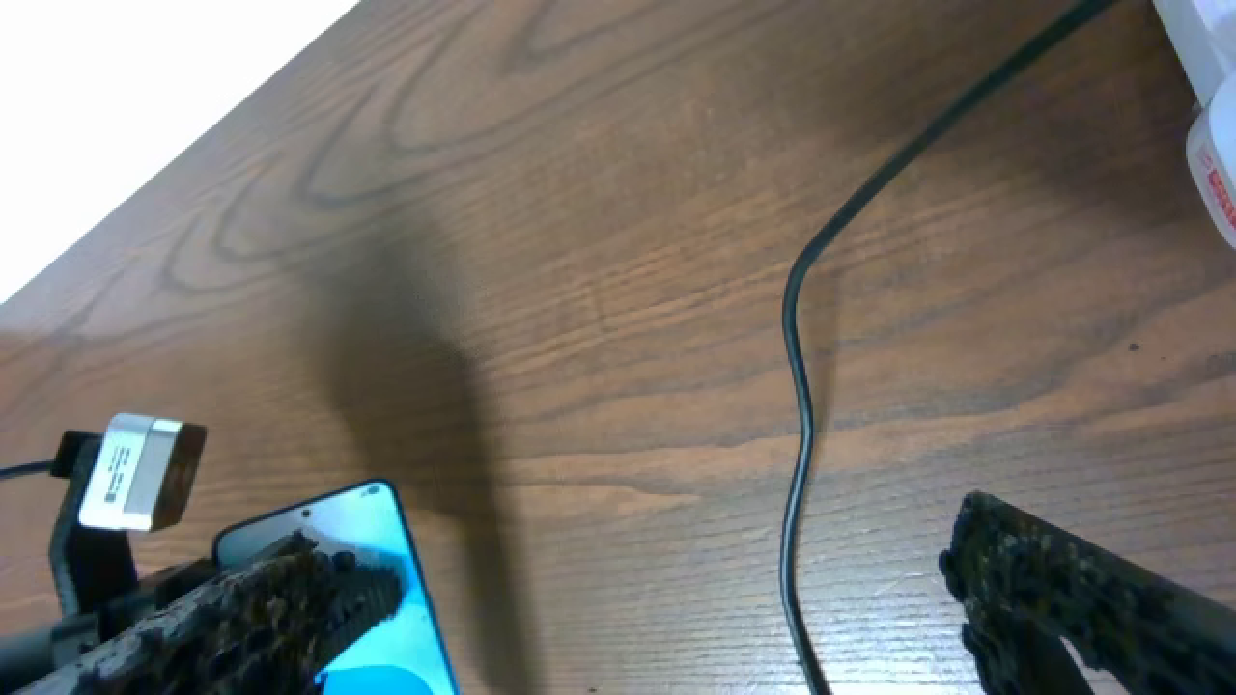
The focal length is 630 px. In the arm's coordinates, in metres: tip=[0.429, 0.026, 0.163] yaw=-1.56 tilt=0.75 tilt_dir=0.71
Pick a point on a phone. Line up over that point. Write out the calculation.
Phone: at (350, 520)
Going straight down, the gripper lands at: (843, 482)
Error right in the image ≈ -0.192 m
Error up in the image ≈ -0.022 m
Image right, in the arm's axes = (cos(yaw), sin(yaw)) = (cos(-1.56), sin(-1.56)) = (0.011, -1.000)
Image up, in the arm's axes = (-sin(yaw), cos(yaw)) = (1.000, 0.011)
Move = error right * image right + error up * image up = -0.192 * (0.011, -1.000) + (-0.022) * (1.000, 0.011) = (-0.024, 0.192) m
Target = tip + move = (0.429, 0.026) + (-0.024, 0.192) = (0.405, 0.218) m
Length of the move = sqrt((-0.024)^2 + 0.192^2) = 0.193 m
Already lined up (within 0.02 m)? 0.193 >= 0.02, so no
